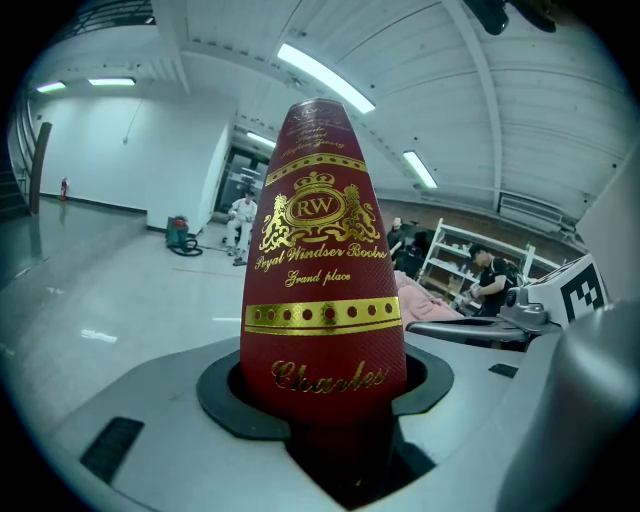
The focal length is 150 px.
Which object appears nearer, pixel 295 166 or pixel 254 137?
pixel 295 166

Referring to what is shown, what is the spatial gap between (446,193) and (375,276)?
454.9cm

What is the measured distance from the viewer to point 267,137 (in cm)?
295.2

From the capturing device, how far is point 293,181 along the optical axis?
75mm

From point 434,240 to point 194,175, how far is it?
16.349 ft

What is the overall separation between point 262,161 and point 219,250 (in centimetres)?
351.4

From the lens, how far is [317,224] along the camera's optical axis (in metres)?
0.067

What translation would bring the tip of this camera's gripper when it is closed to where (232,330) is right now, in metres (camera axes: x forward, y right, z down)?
(0.877, -0.703, 0.523)

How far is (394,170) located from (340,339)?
13.210ft

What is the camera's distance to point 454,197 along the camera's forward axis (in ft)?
9.818

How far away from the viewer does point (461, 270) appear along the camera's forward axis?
2504mm

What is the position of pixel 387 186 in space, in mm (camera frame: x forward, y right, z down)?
(4219, 1960, -2115)

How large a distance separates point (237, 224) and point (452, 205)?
4.890 meters

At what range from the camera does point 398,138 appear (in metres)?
2.085

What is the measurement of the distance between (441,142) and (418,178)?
3.875 feet

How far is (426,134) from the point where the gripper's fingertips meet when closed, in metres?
2.949

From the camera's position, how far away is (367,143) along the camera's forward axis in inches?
98.60

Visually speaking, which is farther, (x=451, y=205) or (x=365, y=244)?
(x=451, y=205)

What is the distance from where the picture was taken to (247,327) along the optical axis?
0.065 m

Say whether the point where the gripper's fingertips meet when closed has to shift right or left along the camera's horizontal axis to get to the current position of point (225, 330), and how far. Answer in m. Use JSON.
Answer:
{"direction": "left", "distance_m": 0.748}

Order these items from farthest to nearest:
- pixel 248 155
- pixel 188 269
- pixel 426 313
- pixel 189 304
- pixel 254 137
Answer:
pixel 248 155 > pixel 254 137 > pixel 188 269 > pixel 189 304 > pixel 426 313

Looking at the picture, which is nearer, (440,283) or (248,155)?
(440,283)

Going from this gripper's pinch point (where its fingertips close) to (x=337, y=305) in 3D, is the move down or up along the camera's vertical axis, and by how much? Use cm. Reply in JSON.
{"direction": "up", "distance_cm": 3.4}

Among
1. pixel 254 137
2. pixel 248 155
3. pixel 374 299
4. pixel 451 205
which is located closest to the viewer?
pixel 374 299

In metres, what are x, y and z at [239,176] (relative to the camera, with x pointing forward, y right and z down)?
(4.034, -2.600, -2.444)

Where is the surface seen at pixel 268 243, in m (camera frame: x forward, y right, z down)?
(0.070, -0.026, -0.006)

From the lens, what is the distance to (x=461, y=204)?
112.73 inches
